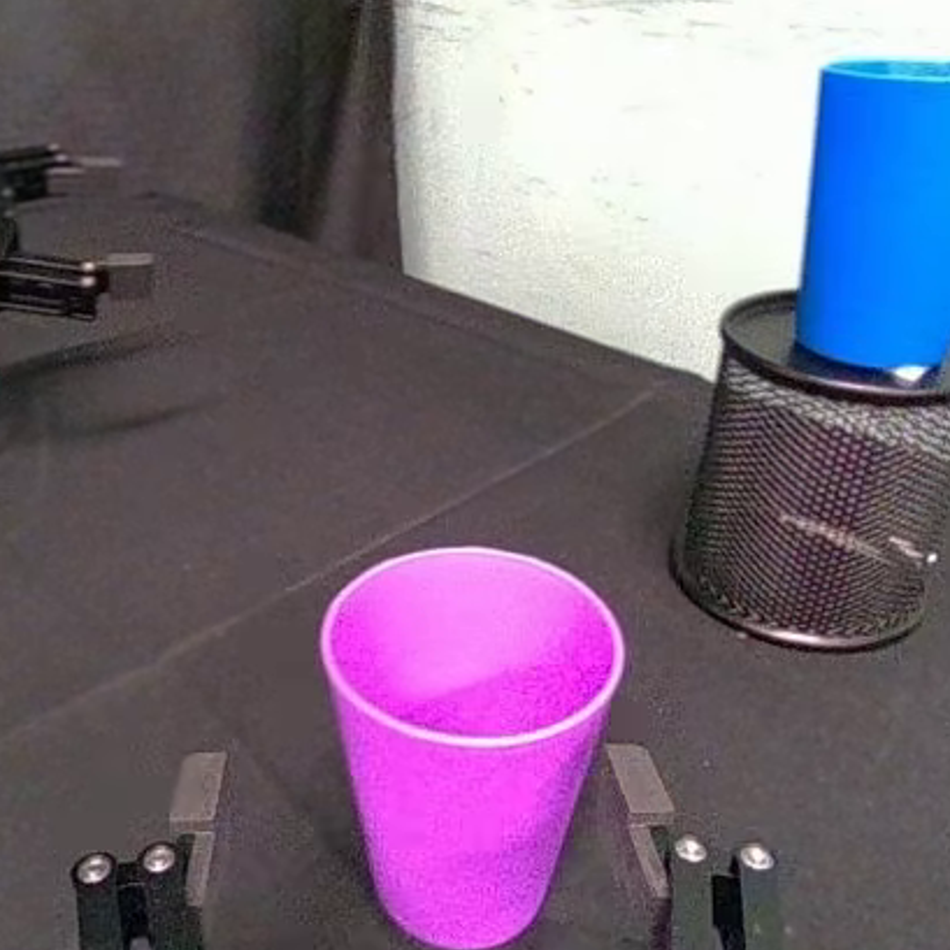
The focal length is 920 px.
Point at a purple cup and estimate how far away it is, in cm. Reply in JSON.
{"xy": [472, 658], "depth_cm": 23.2}
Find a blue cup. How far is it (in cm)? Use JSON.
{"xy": [925, 142], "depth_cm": 23.9}
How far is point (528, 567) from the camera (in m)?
0.216
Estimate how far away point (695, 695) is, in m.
0.291
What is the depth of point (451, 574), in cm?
22.2
